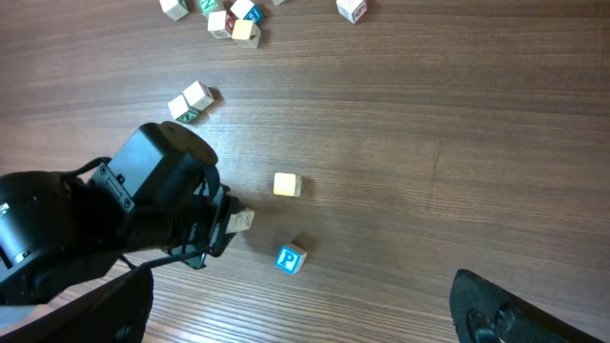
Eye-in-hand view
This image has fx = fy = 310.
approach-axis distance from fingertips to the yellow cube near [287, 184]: 30.7 cm.
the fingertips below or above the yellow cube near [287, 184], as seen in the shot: Below.
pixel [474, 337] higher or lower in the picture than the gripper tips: Lower.
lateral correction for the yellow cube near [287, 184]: Left.
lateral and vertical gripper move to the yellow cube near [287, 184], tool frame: Left: 2.2 cm, down: 12.2 cm.
